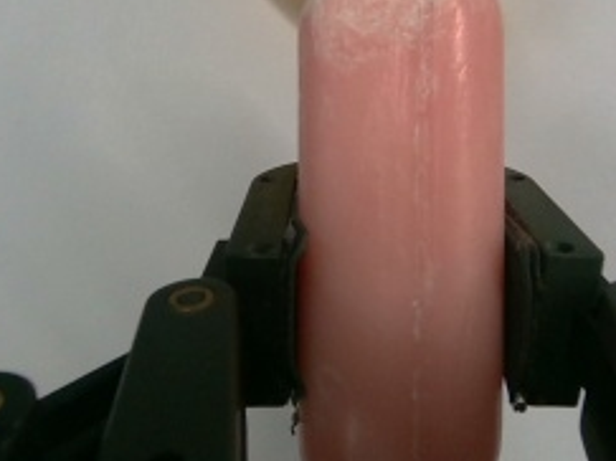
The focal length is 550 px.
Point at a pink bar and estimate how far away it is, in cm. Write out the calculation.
Pixel: (399, 186)
Endpoints: (305, 221), (503, 221)
Size in the image = 503 − 305 = 198 px
Real size ≈ 2.8 cm
Distance from the camera = focal length × real size / size in the image = 550 × 2.8 / 198 = 7.8 cm
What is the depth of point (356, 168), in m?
0.07
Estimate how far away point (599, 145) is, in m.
0.21
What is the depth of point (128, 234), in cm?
21.5
